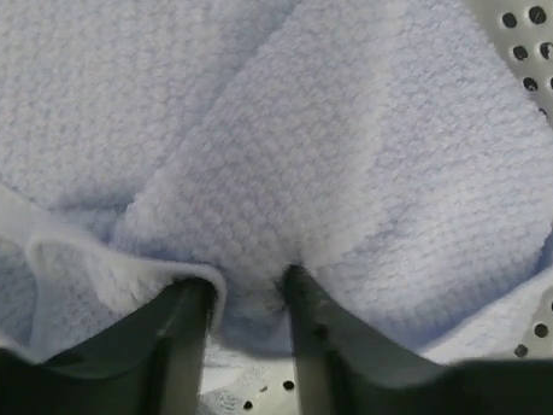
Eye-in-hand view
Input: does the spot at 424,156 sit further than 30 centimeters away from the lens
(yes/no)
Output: No.
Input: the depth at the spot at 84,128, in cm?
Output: Roughly 13.4 centimeters.
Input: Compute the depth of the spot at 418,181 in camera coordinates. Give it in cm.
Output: Roughly 15.1 centimeters.
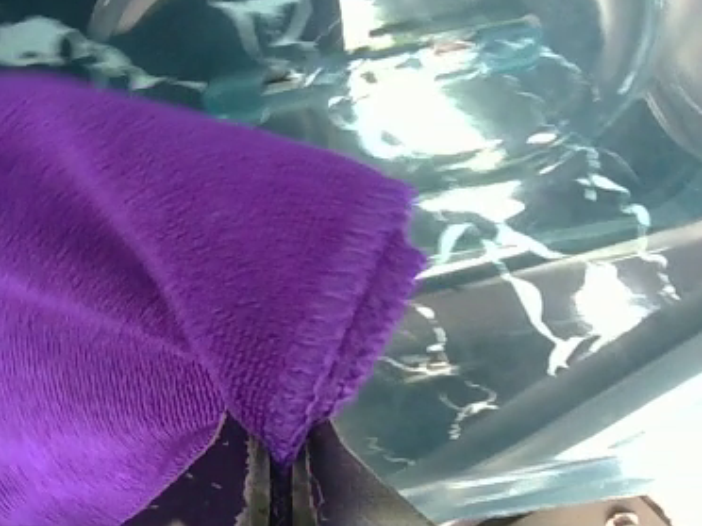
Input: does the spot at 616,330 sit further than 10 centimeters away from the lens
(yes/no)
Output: Yes.
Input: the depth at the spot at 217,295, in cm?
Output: Roughly 13.3 centimeters.
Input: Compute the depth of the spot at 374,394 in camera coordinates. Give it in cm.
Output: Roughly 31.4 centimeters.
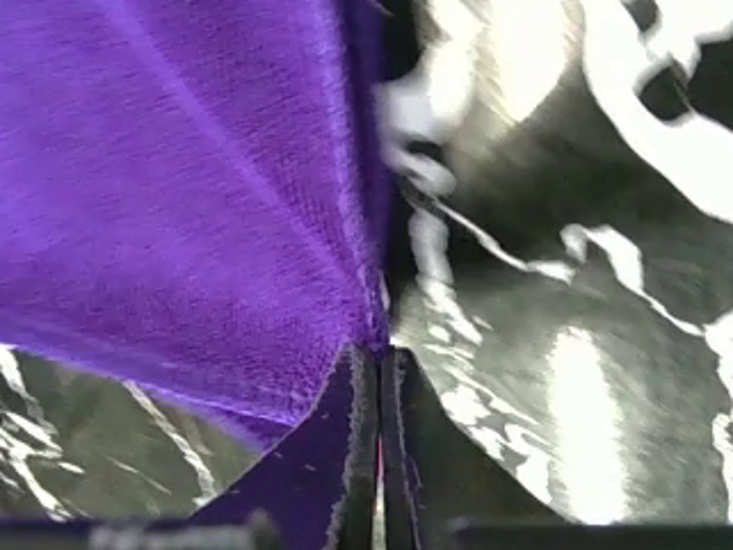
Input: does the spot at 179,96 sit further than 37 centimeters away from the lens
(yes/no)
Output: No.
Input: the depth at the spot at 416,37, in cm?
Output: Roughly 12.5 centimeters.
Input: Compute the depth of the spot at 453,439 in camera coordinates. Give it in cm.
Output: Roughly 10.2 centimeters.
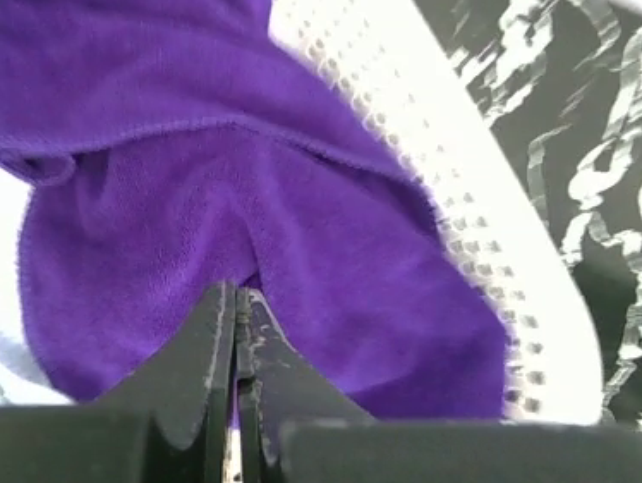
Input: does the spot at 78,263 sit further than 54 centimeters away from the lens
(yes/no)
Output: No.
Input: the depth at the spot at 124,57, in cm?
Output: Roughly 26.6 centimeters.
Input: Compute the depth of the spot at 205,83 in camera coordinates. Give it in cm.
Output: Roughly 27.2 centimeters.
